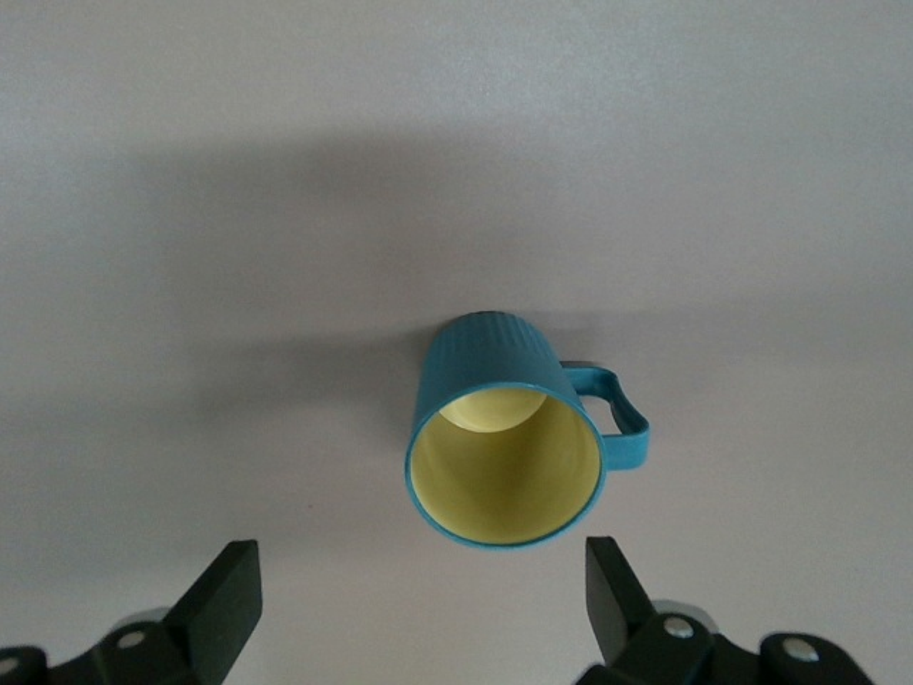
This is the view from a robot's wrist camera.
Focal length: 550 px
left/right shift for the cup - Right: 3.8 cm.
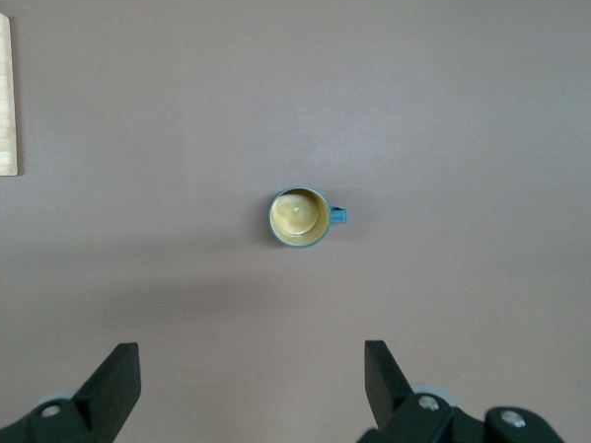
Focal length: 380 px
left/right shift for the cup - Right: 5.3 cm.
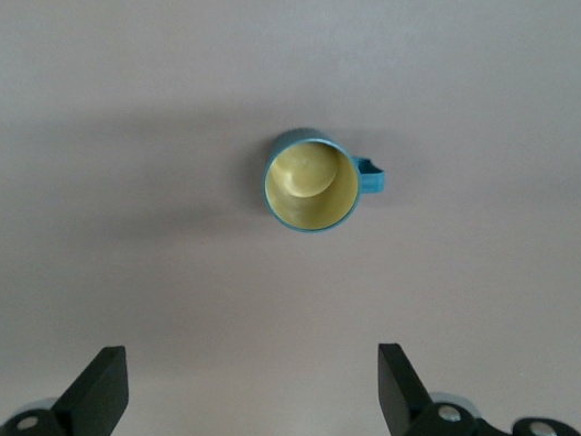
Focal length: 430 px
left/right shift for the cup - Right: 5.1 cm.
